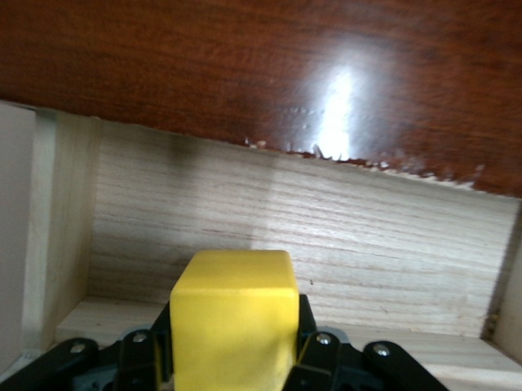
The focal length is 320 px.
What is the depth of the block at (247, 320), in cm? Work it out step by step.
True size ≈ 4.9 cm
Edges: (171, 320), (298, 320)
Apparent size = 298 - 171 = 127 px
Distance = focal length · true size / apparent size = 320 · 4.9 / 127 = 12.3 cm
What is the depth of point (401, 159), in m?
0.127
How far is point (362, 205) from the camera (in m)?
0.217
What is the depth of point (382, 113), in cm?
12.5
